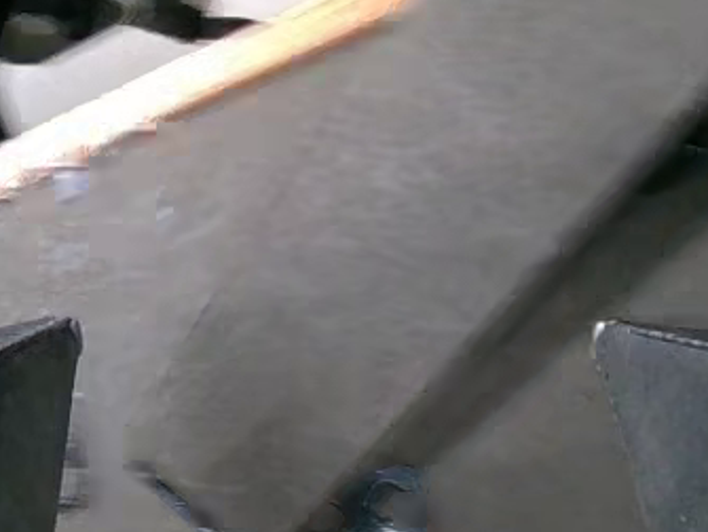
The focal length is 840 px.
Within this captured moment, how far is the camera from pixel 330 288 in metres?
0.126

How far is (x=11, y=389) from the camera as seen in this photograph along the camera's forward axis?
0.078 metres

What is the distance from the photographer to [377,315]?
0.410 feet

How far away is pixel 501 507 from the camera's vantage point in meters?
0.124

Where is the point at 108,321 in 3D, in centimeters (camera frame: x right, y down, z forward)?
(-3.9, 0.9, 13.0)

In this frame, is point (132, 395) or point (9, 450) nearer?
point (9, 450)

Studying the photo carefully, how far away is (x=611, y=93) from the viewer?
12.0cm

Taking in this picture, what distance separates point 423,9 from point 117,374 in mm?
72

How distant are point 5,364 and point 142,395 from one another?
5.2 centimetres

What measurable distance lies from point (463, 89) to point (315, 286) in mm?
35

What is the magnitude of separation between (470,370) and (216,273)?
41 millimetres

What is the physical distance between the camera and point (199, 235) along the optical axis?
0.128 m

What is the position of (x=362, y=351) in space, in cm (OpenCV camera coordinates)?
(0.1, 1.3, 12.5)

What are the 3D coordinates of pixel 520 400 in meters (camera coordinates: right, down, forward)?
(0.024, 0.020, 0.125)

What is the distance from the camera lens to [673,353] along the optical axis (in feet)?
0.304

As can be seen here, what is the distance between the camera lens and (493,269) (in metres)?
0.123

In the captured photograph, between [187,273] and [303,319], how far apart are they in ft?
0.064

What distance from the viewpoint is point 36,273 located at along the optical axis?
0.432 feet
